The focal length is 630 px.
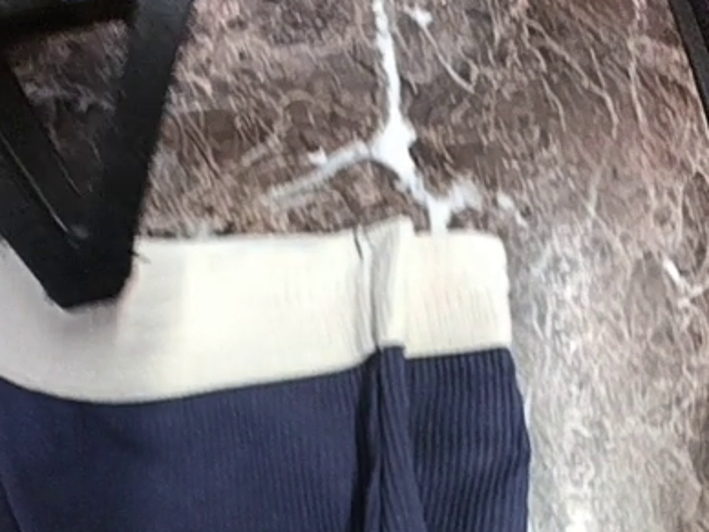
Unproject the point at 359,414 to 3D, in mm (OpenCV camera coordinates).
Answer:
(1, 37, 154)

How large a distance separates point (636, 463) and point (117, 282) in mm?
138

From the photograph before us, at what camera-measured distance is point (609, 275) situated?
17.4 centimetres

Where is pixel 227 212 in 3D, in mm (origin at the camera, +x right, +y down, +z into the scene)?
(-38, -16, 184)

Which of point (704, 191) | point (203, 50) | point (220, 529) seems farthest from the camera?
point (203, 50)

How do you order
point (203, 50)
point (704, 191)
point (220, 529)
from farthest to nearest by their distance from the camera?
point (203, 50) → point (704, 191) → point (220, 529)

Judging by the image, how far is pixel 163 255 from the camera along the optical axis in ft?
0.57

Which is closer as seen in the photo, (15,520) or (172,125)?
(15,520)

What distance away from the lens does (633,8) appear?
0.22 meters

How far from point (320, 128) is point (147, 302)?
3.00 inches

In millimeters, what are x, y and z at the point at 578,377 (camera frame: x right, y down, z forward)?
(62, 30, 163)

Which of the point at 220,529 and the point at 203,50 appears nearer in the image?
the point at 220,529

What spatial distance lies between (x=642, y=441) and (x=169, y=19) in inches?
6.02

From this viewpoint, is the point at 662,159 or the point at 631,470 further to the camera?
the point at 662,159

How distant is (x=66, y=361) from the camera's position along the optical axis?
0.517 feet

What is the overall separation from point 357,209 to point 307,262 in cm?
2.5

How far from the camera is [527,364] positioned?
165 millimetres

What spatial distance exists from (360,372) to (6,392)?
0.10m

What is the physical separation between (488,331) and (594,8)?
0.14 metres

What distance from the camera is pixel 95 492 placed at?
5.73 inches

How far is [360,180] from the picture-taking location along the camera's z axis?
0.615 ft

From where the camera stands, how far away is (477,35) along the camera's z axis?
0.21m

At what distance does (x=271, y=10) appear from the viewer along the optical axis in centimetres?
21.6
